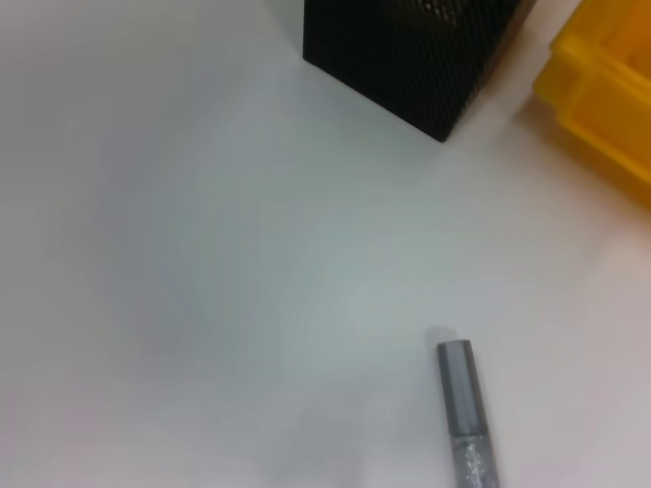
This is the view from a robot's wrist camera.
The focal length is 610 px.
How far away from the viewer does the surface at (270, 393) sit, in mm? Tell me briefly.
The surface at (270, 393) appears at a camera distance of 223 mm.
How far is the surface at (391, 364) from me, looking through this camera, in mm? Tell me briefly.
From the viewpoint of this photo, the surface at (391, 364) is 228 mm away.
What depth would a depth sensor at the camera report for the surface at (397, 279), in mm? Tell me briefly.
The camera sees the surface at (397, 279) at a depth of 238 mm.
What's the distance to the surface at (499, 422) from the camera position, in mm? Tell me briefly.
The distance from the camera to the surface at (499, 422) is 225 mm.
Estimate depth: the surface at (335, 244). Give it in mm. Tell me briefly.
The surface at (335, 244) sits 241 mm from the camera.
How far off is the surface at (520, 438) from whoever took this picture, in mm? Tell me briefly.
The surface at (520, 438) appears at a camera distance of 223 mm.
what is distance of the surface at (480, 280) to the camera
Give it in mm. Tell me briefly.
Along the camera's viewing axis, the surface at (480, 280) is 240 mm out.
